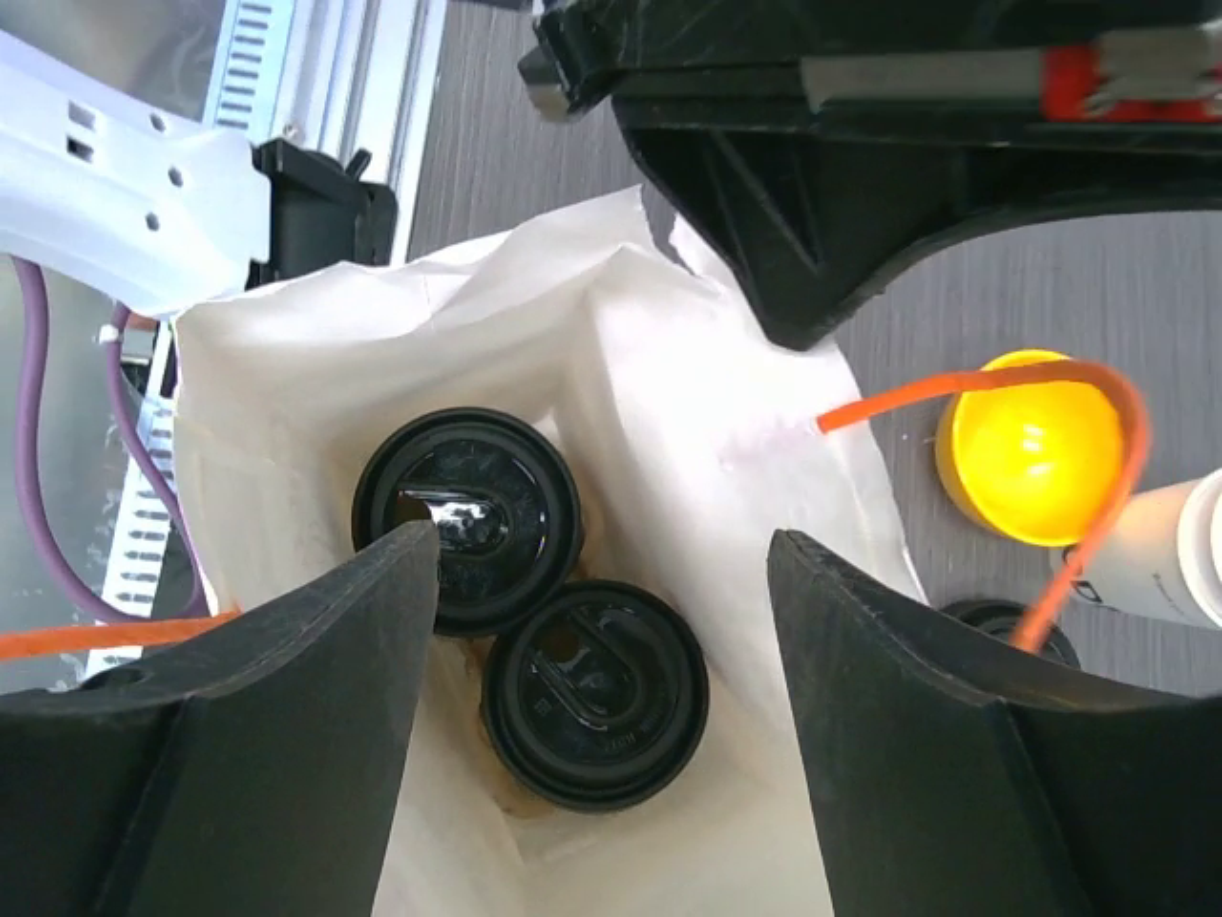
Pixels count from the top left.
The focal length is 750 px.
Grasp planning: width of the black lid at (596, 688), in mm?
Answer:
Around 84 millimetres.
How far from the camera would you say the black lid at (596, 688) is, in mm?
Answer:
Around 278 millimetres.
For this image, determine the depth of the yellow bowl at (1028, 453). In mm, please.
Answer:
Around 450 millimetres.
